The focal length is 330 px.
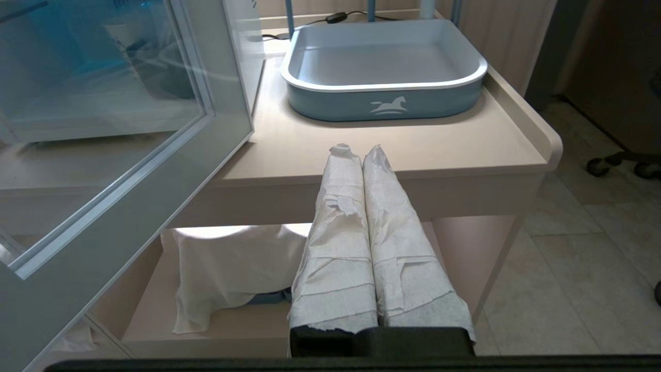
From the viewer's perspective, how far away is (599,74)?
2010 mm

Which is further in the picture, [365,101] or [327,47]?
[327,47]

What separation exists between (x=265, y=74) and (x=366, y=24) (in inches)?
10.82

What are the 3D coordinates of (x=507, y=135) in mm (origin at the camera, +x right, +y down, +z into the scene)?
(261, -77, 495)

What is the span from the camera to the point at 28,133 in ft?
1.684

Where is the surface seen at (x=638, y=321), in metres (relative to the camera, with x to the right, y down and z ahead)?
(1.119, 0.490, 1.213)

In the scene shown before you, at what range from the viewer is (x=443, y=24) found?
0.760 metres

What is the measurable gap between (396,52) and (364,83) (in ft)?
0.540

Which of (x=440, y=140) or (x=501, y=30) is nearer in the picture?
(x=440, y=140)

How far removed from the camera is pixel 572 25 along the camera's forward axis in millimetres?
1945

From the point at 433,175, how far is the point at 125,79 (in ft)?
1.795

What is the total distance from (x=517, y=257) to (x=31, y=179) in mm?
1541

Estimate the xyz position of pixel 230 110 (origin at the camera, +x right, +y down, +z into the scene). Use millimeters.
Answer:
(-141, -106, 462)

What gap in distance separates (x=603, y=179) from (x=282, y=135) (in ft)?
6.210

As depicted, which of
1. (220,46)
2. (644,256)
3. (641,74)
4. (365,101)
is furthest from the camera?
(641,74)

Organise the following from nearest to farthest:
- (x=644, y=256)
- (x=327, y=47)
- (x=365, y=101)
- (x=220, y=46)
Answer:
(x=220, y=46), (x=365, y=101), (x=327, y=47), (x=644, y=256)

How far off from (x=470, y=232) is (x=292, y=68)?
0.495 m

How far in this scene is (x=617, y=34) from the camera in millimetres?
1853

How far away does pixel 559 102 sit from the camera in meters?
2.242

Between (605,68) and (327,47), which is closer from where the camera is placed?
(327,47)

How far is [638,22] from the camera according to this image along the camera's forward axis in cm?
172.2

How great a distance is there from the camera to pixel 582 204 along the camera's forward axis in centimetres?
159.4

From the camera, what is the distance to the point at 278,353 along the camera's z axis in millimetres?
829
